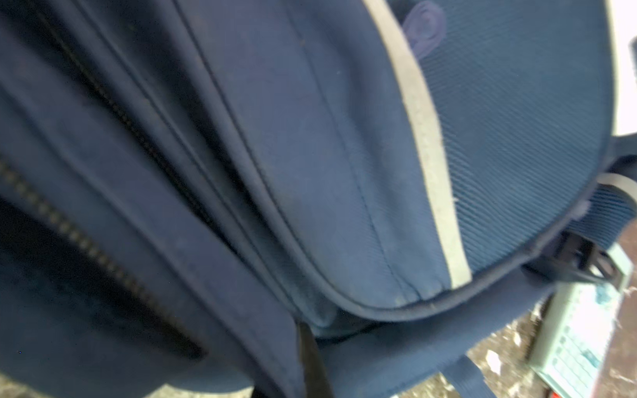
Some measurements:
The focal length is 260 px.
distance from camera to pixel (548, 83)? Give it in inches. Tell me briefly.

Looks like 4.4 inches.

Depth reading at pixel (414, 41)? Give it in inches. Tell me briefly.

Roughly 3.1 inches from the viewpoint.

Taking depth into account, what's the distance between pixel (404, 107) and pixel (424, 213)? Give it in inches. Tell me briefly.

Looks like 1.3 inches.

